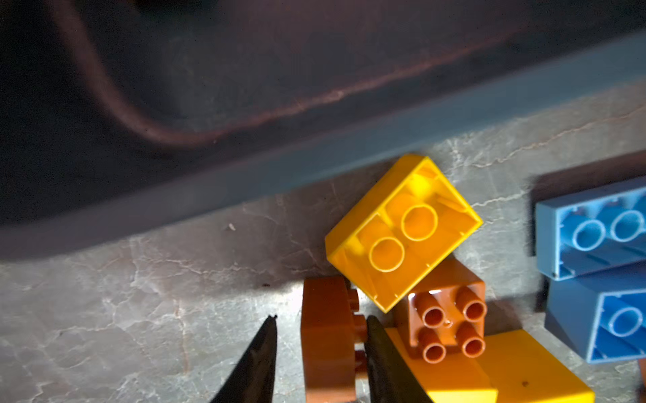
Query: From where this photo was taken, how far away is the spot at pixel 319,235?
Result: Somewhere near 10.5 centimeters.
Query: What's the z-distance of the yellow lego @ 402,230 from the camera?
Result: About 8.3 centimeters.
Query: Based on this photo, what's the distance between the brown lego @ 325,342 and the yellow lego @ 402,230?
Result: I get 4.5 centimeters.
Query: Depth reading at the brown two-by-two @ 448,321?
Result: Its depth is about 9.4 centimeters.
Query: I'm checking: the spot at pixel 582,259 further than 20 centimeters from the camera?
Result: No
